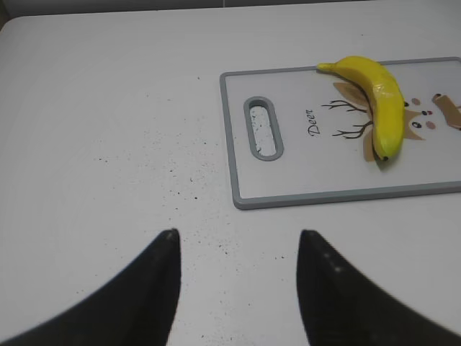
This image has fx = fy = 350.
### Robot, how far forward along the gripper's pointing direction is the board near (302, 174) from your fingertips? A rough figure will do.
27 centimetres

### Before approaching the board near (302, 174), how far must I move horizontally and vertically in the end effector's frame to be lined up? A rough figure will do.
right: 8 centimetres / down: 8 centimetres

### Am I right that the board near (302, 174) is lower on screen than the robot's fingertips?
no

